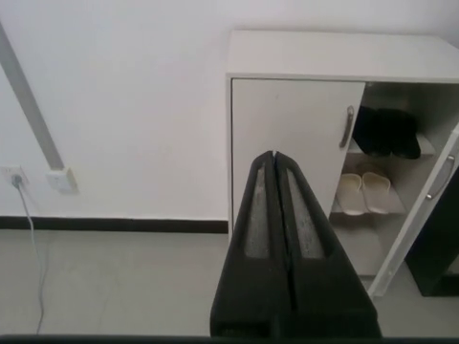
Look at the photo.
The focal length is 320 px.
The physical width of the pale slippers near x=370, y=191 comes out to 8.4 centimetres.
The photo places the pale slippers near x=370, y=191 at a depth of 97.7 centimetres.
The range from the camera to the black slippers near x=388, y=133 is 82.4 centimetres.
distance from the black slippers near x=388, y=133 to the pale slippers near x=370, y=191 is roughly 22.2 centimetres
